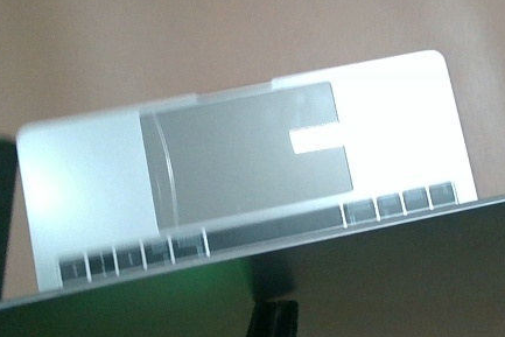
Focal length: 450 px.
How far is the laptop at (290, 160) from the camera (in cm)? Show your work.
Real span ≈ 30.4 cm
Opposite edges: (26, 210), (461, 129)
Span in pixels = √((461 − 26)² + (210 − 129)²) = 442 px
Distance from the camera = focal length × real span ÷ span in pixels = 450 × 30.4 ÷ 442 = 31.0 cm
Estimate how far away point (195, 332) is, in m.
0.167
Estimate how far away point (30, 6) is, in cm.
32.5
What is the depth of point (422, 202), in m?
0.313
